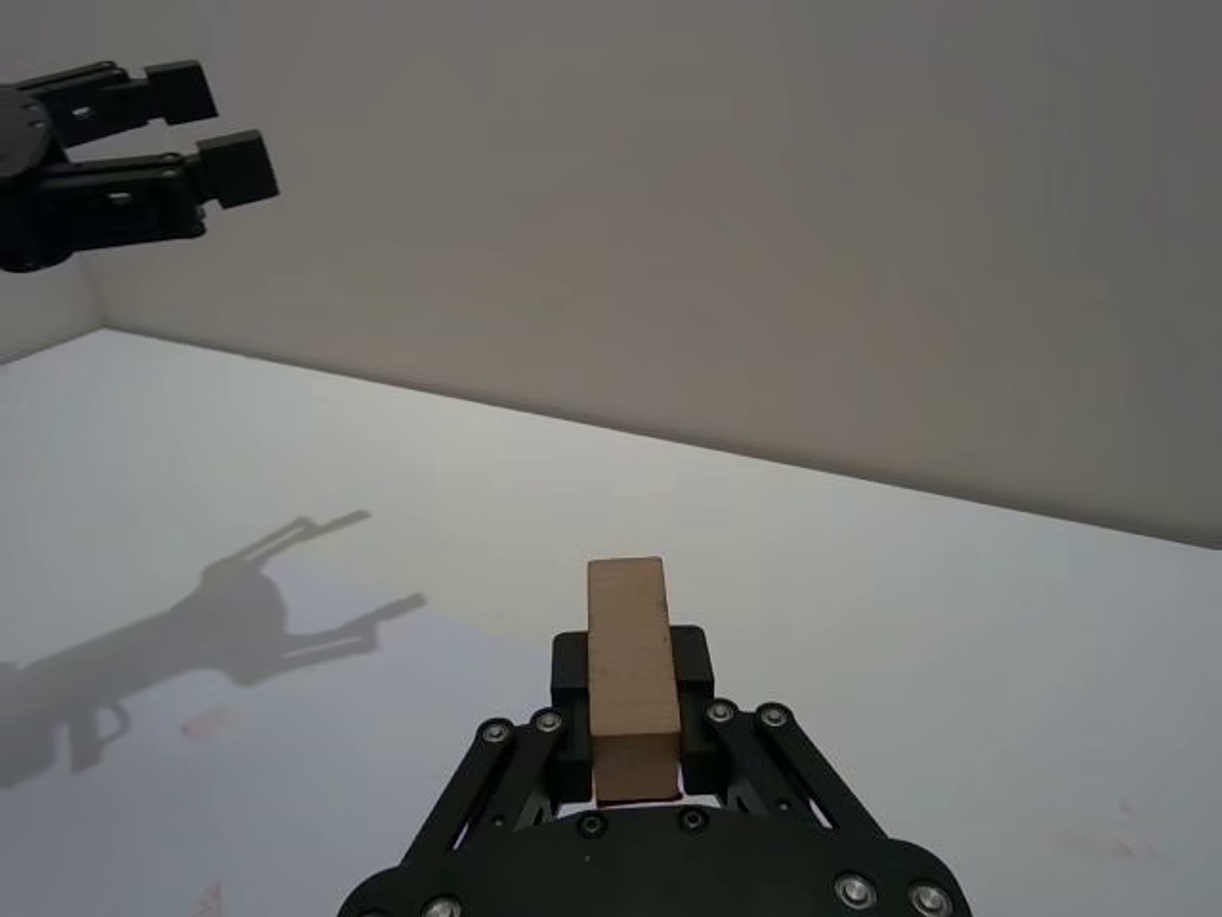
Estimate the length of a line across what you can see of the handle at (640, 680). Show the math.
Actual size ≈ 1.8 cm
Edges: (586, 683), (678, 678)
Apparent size = √((678 − 586)² + (683 − 678)²) = 92 px
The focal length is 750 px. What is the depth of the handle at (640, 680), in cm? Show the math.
Depth = focal length × actual size ÷ apparent size = 750 × 1.8 ÷ 92 = 14.7 cm
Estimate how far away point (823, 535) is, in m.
0.384
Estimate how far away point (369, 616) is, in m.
0.355
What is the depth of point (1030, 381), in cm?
37.3
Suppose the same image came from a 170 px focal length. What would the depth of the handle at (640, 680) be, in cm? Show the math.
Depth = focal length × actual size ÷ apparent size = 170 × 1.8 ÷ 92 = 3.3 cm
